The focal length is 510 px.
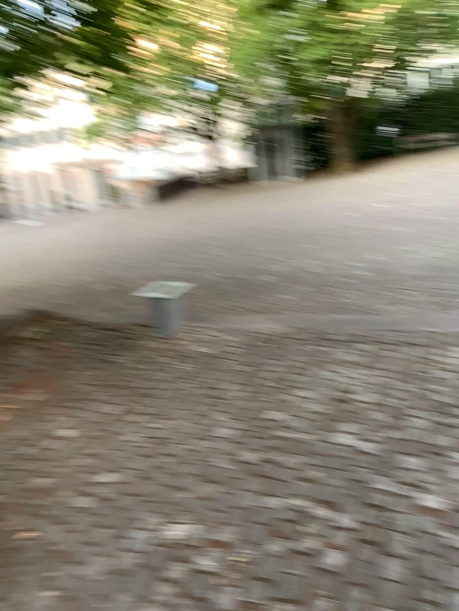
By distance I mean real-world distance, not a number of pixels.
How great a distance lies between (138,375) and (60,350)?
0.93 metres

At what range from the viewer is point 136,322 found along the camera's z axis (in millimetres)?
4637

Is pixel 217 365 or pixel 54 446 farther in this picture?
pixel 217 365

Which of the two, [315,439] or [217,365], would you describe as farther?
[217,365]

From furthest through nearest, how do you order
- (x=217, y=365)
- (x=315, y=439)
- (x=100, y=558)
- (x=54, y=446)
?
(x=217, y=365) → (x=54, y=446) → (x=315, y=439) → (x=100, y=558)

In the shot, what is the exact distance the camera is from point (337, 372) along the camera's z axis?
3264 mm

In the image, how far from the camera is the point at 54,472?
256 cm

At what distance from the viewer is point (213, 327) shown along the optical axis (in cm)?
439

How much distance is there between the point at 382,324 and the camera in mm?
3928

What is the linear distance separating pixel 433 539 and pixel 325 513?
1.33 ft

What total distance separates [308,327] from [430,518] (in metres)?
2.25

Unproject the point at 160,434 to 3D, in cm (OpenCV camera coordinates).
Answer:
(-39, 72, 280)

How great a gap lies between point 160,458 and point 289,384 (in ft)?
3.25

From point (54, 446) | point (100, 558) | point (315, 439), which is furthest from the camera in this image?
point (54, 446)

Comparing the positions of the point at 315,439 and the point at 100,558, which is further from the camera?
the point at 315,439

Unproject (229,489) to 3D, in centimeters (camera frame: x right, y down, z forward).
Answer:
(0, 82, 226)

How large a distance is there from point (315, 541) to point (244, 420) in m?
0.99

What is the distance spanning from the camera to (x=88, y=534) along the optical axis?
210 cm

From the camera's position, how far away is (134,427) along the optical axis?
2.91 m

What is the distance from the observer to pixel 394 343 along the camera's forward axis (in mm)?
3564

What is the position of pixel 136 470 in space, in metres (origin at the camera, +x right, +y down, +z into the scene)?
(-0.46, 0.82, 2.49)

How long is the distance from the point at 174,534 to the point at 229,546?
0.24 m

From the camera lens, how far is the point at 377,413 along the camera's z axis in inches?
107
